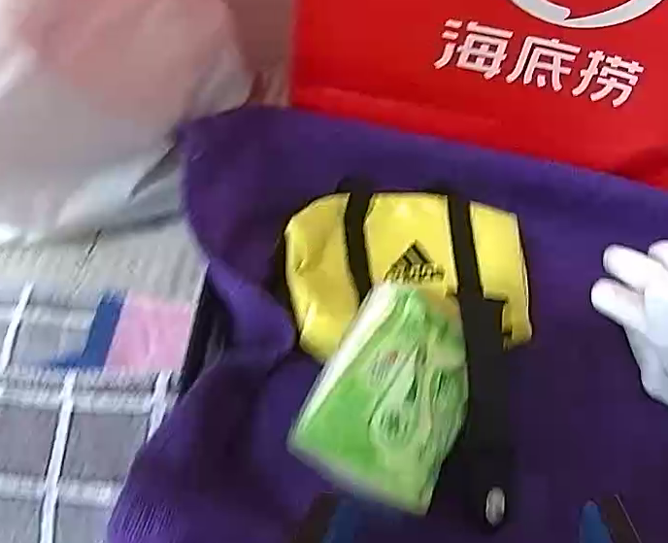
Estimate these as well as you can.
How much deeper does point (574,118) sit in the image than point (291,310), in mm? Return JSON. -> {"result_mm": 39}
depth from camera for point (23,444)
Measure in mm. Return JSON. -> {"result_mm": 216}
Guess how far point (379,421) is from the lens. Measure in mm. Return JSON. -> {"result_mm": 193}
If I'm looking through this camera, how far away is point (485,117), in mm? Return JSON. -> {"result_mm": 281}
Distance of point (379,421) relative to point (574,118), in mm? Return JSON. -> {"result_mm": 181}
Under 120 millimeters from the camera, point (425,336)? Return JSON. -> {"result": false}
